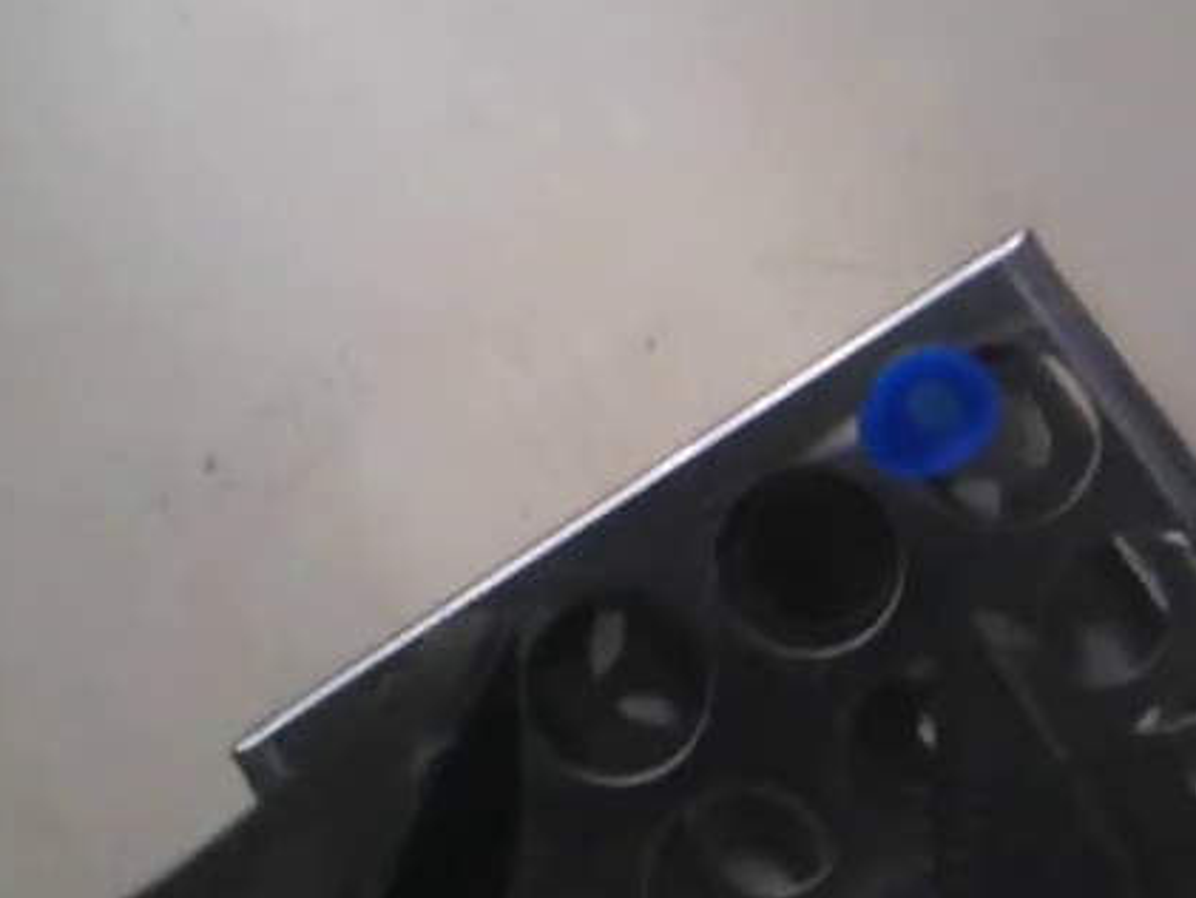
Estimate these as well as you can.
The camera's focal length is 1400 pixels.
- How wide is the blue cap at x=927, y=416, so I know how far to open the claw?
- roughly 15 mm
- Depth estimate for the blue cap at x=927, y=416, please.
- About 158 mm from the camera.
